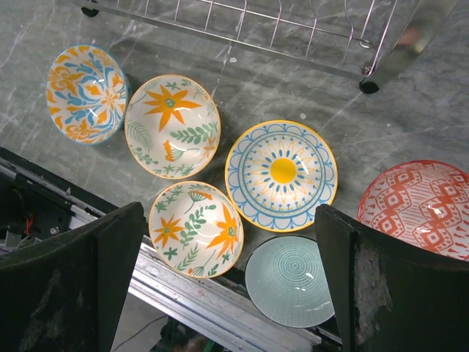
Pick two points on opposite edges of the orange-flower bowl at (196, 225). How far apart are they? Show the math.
Real size: about 12.2 cm
Opposite edges: (168, 188), (223, 272)
Size in pixels = sqrt((223 - 168)^2 + (272 - 188)^2) = 100 px
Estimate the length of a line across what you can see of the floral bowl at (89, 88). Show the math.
Real size: about 12.0 cm
Opposite edges: (74, 140), (98, 48)
Size in pixels = sqrt((98 - 74)^2 + (140 - 48)^2) = 95 px
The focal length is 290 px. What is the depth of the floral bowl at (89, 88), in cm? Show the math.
Distance from the camera = focal length * real size / size in pixels = 290 * 12.0 / 95 = 36.6 cm
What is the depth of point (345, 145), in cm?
34.6
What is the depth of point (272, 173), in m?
0.362
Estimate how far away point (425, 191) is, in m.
0.320
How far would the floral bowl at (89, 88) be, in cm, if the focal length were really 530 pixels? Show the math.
Distance from the camera = focal length * real size / size in pixels = 530 * 12.0 / 95 = 66.9 cm
